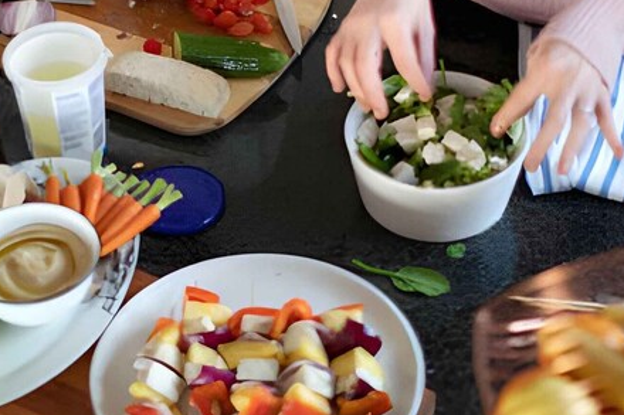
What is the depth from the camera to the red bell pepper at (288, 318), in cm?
103.2
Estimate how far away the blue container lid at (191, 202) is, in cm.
122.4
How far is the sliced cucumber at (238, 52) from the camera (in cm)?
139.8
